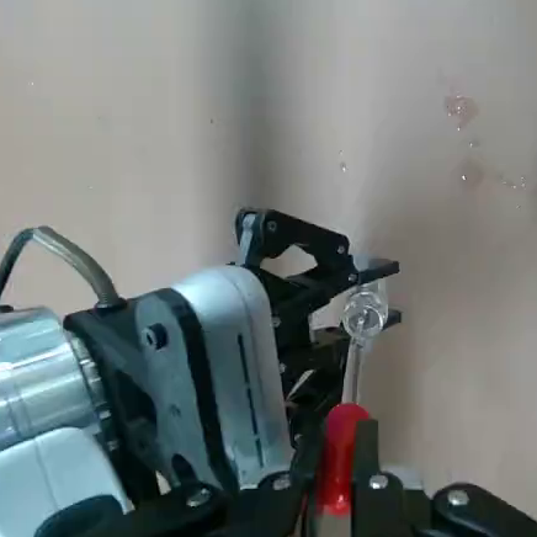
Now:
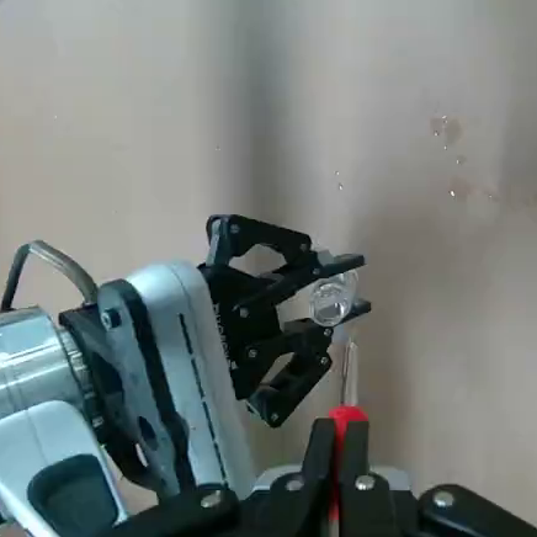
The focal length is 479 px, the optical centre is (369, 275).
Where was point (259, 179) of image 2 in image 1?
[259, 160]
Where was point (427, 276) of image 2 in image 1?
[437, 267]
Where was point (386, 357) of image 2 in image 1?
[388, 351]
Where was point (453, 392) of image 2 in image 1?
[459, 388]
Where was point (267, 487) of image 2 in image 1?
on the gripper
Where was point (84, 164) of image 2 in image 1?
[68, 139]
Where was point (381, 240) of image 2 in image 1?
[389, 229]
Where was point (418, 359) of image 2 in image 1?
[423, 353]
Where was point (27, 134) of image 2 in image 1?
[5, 106]
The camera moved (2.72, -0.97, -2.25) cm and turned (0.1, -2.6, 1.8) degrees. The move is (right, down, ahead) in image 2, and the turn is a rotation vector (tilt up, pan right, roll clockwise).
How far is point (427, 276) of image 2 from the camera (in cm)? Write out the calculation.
Same point in image 1: (437, 267)
Lens distortion: small
With the camera's turn undone = (437, 267) rotated by (-0.1, 2.6, -1.8) degrees = (459, 265)
Disparity in x = 459 - 427 = 32 px
Pixels from centre = 459 - 369 = 90 px
Depth = (focal length * move right - pixels from centre * move ahead) / disparity = (479 * 2.72 - 90 * (-2.25)) / 32 = (1302.88 - (-202.5)) / 32 = 1505.38 / 32 = 47.0 cm
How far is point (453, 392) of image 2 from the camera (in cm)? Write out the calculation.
Same point in image 1: (459, 388)
Lens distortion: small
With the camera's turn undone = (459, 388) rotated by (-0.1, 2.6, -1.8) degrees = (485, 387)
Disparity in x = 485 - 453 = 32 px
Pixels from centre = 485 - 369 = 116 px
Depth = (focal length * move right - pixels from centre * move ahead) / disparity = (479 * 2.72 - 116 * (-2.25)) / 32 = (1302.88 - (-261)) / 32 = 1563.88 / 32 = 48.9 cm
